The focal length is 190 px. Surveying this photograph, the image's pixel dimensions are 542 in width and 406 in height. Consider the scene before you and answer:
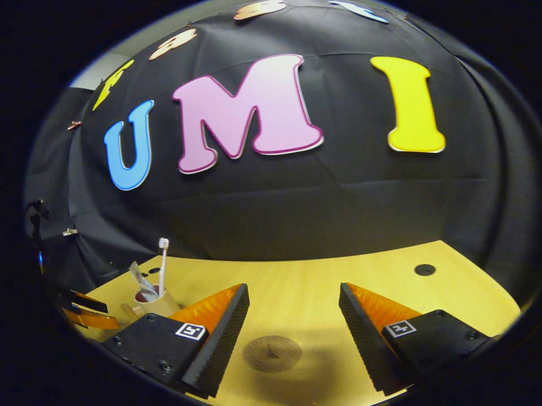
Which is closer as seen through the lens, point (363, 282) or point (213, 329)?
point (213, 329)

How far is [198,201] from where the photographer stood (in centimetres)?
47.1

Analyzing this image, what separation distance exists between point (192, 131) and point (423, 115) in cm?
57.3

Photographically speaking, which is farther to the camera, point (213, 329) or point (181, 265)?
point (181, 265)

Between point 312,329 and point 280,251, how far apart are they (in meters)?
0.28

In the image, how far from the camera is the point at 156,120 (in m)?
0.40

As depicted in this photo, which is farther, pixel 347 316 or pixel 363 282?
pixel 363 282

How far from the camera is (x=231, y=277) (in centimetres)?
43.2

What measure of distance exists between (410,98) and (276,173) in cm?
39.9

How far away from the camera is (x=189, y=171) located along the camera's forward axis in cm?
43.6

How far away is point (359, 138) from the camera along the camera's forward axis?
33.2 cm

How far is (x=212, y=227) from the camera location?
1.635 feet

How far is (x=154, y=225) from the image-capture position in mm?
551

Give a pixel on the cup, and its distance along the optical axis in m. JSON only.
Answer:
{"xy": [152, 305], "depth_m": 0.207}

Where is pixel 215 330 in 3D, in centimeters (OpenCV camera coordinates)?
(-3.3, 8.0, 7.4)

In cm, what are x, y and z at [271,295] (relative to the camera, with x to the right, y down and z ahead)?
(-0.3, 22.2, 34.1)

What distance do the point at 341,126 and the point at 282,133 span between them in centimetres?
12.8

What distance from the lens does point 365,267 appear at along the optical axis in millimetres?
364

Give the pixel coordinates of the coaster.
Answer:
[271, 353]
